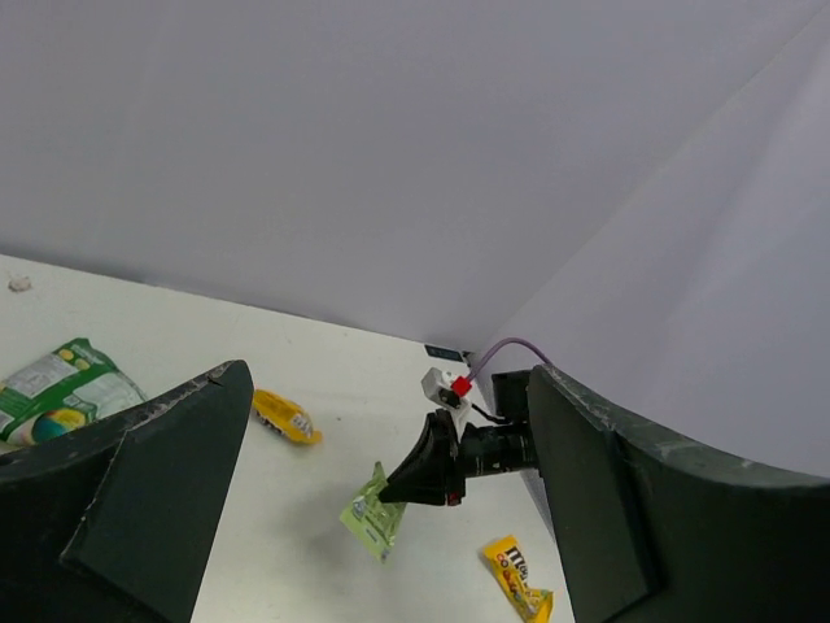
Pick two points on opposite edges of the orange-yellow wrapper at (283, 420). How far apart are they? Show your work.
Real span ≈ 4.6 cm
Opposite edges: (276, 431), (296, 403)
Span in pixels = √((296 − 276)² + (431 − 403)²) = 34 px
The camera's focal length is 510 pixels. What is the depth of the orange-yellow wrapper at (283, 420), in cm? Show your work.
Distance from the camera = focal length × real span ÷ span in pixels = 510 × 4.6 ÷ 34 = 69.0 cm
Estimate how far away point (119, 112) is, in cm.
59.0
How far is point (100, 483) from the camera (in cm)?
7.8
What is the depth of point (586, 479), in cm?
10.1
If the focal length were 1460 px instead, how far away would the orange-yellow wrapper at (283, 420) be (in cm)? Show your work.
Distance from the camera = focal length × real span ÷ span in pixels = 1460 × 4.6 ÷ 34 = 197.5 cm
